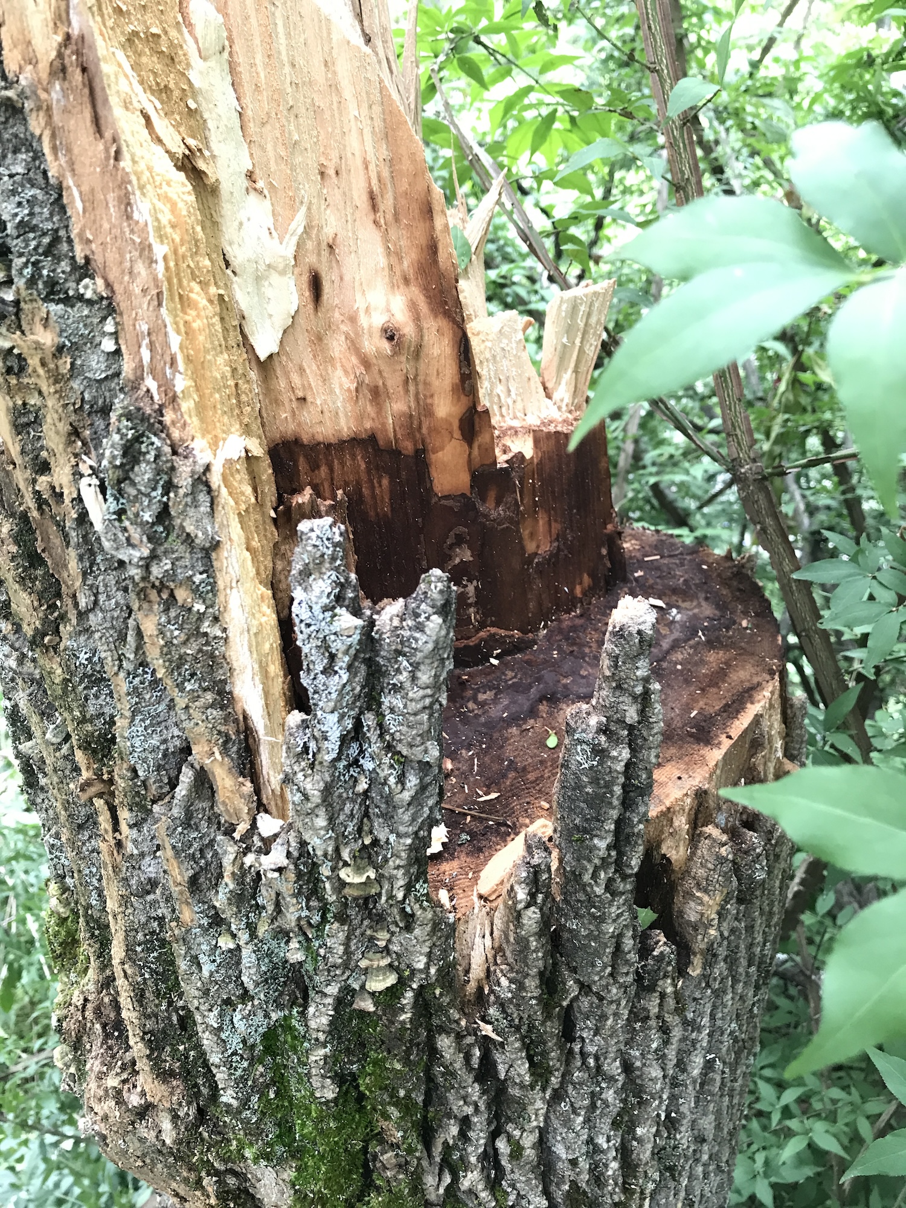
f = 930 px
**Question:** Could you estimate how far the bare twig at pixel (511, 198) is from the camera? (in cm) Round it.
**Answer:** 75 centimetres

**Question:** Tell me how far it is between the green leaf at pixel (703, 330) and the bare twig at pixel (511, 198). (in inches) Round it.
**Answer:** 22 inches

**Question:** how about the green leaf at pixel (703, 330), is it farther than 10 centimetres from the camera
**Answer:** yes

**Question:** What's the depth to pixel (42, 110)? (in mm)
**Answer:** 400 millimetres

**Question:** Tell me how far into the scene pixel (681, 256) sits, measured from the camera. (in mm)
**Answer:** 260 millimetres

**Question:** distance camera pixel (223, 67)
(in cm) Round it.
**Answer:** 47 centimetres

